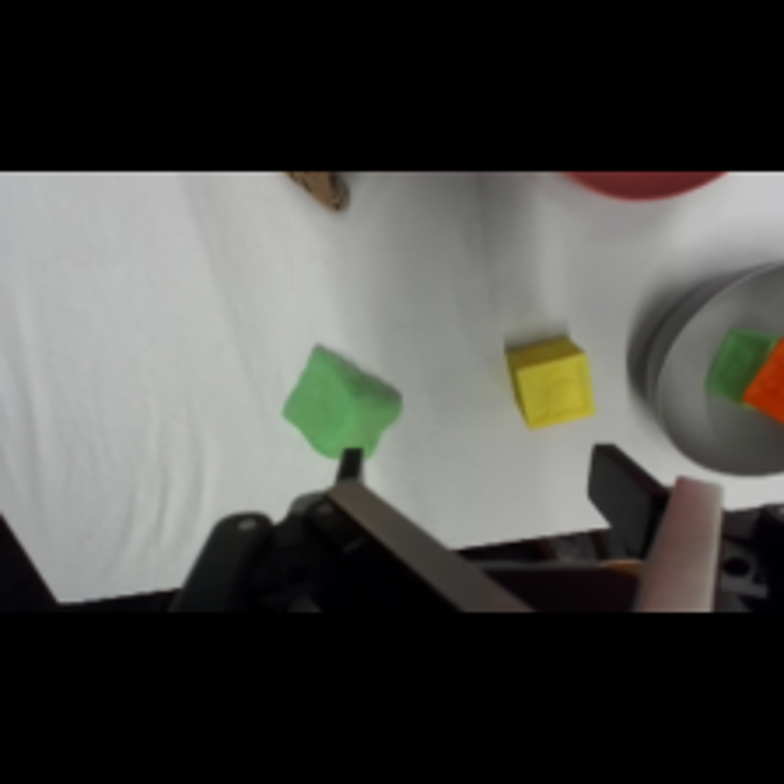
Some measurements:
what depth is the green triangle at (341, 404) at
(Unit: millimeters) approximately 364 millimeters
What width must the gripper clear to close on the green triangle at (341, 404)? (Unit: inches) approximately 3.4 inches
